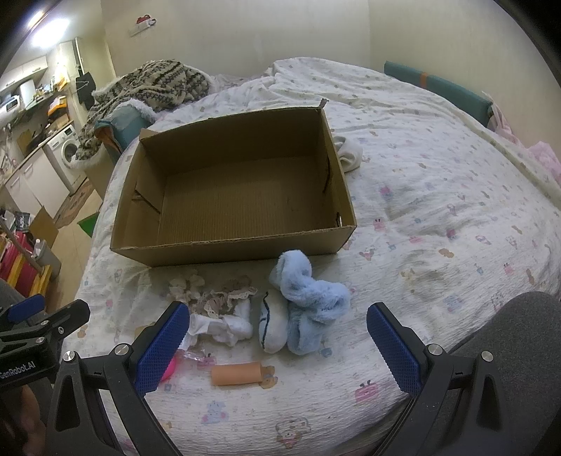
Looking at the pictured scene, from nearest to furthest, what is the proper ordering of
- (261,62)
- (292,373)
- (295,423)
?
(295,423)
(292,373)
(261,62)

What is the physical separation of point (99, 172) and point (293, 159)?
0.892 metres

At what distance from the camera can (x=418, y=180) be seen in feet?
1.118

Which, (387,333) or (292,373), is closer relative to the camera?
(387,333)

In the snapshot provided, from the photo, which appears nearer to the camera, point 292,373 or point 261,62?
point 292,373

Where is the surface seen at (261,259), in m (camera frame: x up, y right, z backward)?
(-0.020, -0.022, -0.272)

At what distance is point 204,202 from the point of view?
330 mm

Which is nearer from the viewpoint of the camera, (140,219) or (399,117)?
(140,219)

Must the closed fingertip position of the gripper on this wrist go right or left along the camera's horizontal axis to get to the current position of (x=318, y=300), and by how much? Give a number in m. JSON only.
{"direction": "right", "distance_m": 0.032}

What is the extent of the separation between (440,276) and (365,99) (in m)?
0.798

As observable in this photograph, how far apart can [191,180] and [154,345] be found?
0.333 meters

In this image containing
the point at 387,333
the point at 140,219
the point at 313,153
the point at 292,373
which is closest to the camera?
the point at 387,333

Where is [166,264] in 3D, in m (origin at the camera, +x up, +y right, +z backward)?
(-0.029, -0.155, -0.270)

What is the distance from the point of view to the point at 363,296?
0.220 metres

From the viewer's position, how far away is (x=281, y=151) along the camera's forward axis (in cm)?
33.4

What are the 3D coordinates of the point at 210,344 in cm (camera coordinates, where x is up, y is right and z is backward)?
(-11.2, -7.6, -21.3)

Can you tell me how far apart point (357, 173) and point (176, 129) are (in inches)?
12.66

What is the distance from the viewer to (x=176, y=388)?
17.1 cm

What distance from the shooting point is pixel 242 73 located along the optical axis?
4.198 ft

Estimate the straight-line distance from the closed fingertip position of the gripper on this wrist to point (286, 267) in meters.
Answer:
0.053

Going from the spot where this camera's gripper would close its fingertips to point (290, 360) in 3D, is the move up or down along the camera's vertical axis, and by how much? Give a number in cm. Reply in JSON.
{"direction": "down", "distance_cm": 7.9}

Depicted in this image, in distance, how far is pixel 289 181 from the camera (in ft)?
1.090

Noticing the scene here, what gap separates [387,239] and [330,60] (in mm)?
1338

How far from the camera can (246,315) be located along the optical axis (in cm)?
21.5

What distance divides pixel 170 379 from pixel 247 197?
27.4cm

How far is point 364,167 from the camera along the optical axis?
15.05 inches

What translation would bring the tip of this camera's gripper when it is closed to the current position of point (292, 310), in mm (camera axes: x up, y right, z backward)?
(-26, 11, -64)
